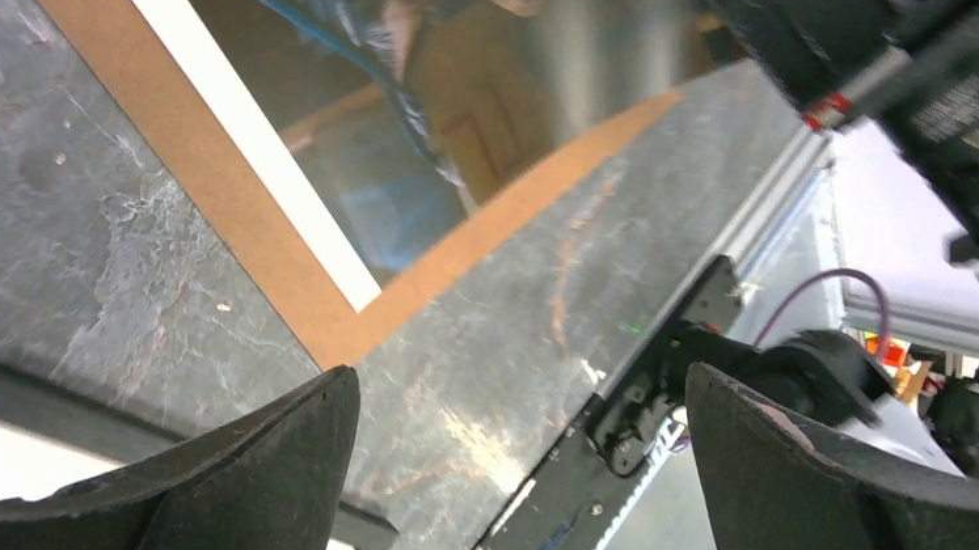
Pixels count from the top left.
> Sideways, where's the brown cardboard backing sheet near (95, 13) compared to the fingertips, in cm? Number only. Count left as positive.
+14
> Guess how far the brown cardboard backing sheet is from the lens. Answer in cm. Number only.
19
